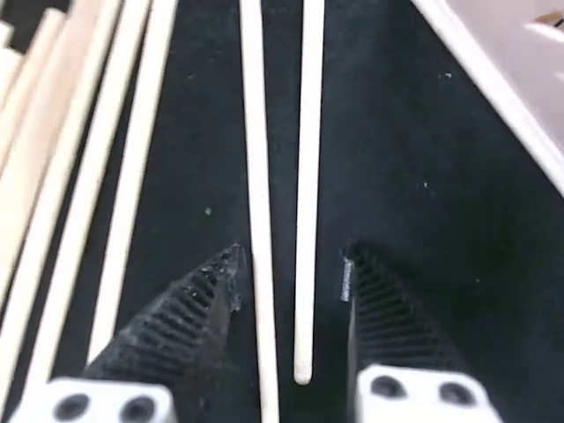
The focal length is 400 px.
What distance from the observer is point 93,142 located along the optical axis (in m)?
0.13

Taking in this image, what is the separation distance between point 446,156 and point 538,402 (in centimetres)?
9.7

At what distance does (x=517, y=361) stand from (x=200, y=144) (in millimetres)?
134

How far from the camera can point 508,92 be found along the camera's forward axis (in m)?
0.13

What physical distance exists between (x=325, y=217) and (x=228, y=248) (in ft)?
0.11

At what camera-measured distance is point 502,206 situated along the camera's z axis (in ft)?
0.44

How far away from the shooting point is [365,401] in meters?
0.07

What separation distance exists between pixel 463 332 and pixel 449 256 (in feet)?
0.09

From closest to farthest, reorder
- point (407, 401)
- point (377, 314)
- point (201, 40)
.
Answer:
1. point (407, 401)
2. point (377, 314)
3. point (201, 40)

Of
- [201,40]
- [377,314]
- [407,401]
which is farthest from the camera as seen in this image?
[201,40]

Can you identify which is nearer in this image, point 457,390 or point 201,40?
point 457,390

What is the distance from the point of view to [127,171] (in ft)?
0.43

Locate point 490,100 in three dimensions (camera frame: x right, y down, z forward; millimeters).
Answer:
(68, -34, 129)

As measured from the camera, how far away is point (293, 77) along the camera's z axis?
0.432 ft

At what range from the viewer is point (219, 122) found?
0.429 feet

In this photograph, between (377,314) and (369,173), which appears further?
(369,173)

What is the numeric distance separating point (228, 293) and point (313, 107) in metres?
0.07

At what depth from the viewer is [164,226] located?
0.13m

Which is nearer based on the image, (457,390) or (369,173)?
(457,390)

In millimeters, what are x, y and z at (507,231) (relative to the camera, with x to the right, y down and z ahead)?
(77, 9, 135)

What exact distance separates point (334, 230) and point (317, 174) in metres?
0.02

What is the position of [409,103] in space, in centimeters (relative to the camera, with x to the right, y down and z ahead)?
(4.4, -3.4, 13.2)

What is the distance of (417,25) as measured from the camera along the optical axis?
12.8cm
